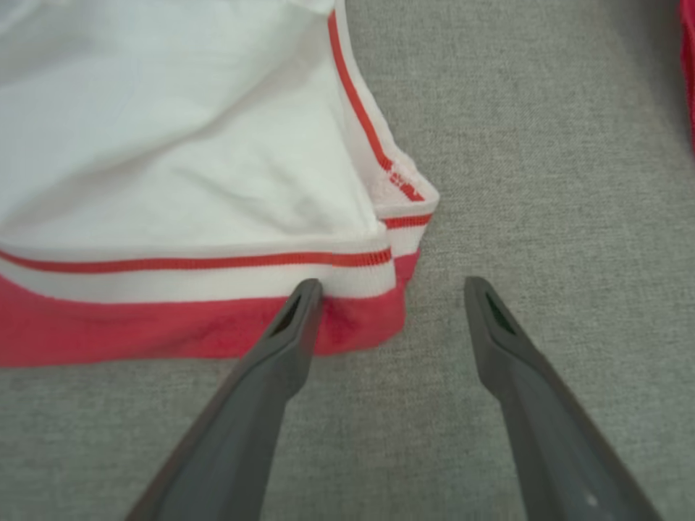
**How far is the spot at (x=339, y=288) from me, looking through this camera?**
~9.9 cm.

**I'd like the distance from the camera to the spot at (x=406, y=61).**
~13.6 cm.

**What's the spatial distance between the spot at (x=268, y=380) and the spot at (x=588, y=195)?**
~12.0 cm.

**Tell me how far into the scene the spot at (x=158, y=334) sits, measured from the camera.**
~10.5 cm.

